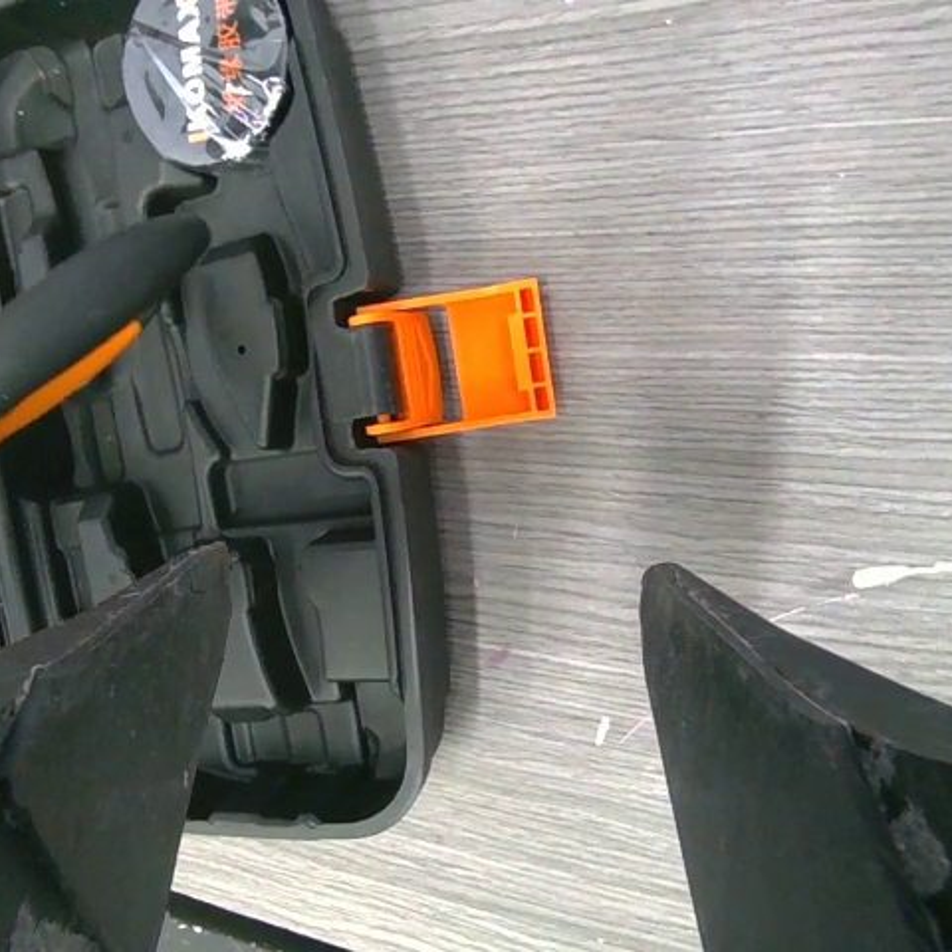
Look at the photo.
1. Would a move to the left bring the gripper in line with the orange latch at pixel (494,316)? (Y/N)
N
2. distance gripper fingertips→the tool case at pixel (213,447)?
Something like 13 centimeters.
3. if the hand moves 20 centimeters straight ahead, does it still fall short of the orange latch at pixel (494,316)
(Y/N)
N
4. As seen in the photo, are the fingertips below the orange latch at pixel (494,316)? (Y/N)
Y.
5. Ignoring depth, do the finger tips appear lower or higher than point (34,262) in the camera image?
The finger tips are lower in the camera image.
